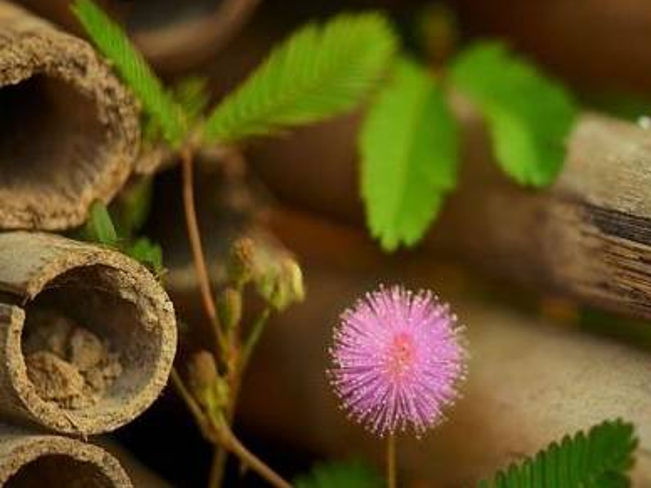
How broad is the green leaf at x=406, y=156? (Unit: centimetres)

1.5

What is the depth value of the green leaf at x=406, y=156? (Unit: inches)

15.0

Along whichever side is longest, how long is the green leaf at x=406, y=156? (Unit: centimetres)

2.8

